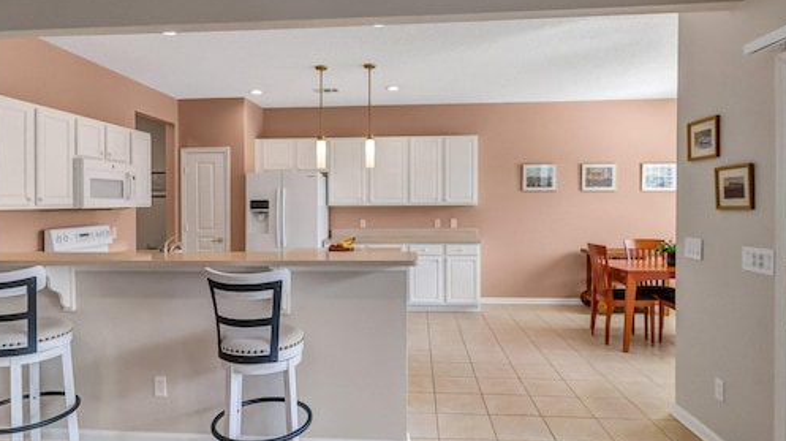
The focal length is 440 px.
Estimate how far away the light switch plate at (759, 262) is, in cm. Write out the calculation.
Edges: (741, 260), (773, 260)
Real span ≈ 15.9 cm
Span in the image = 773 - 741 = 32 px
Distance from the camera = focal length · real span / span in the image = 440 · 15.9 / 32 = 218.6 cm
